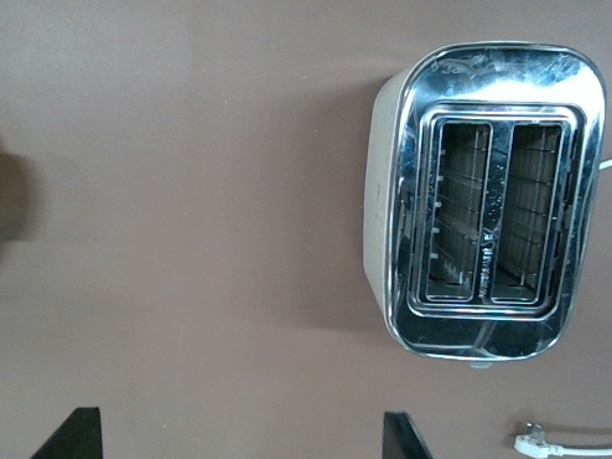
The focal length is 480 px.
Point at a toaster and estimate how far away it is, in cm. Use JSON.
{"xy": [486, 139], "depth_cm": 36.3}
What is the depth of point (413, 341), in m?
0.393
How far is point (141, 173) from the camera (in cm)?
55.9
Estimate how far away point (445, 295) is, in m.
0.391
